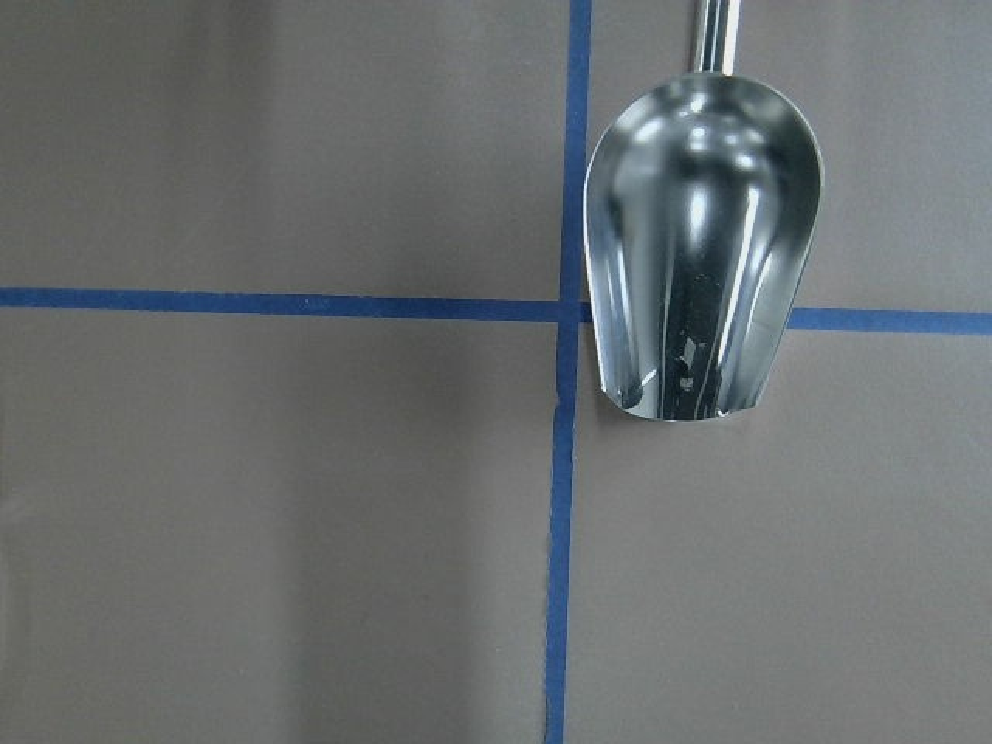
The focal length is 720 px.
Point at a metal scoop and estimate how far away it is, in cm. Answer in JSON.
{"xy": [704, 177], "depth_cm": 30.2}
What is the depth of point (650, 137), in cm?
30.2
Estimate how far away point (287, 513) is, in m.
0.348
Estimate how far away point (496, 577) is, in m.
0.342
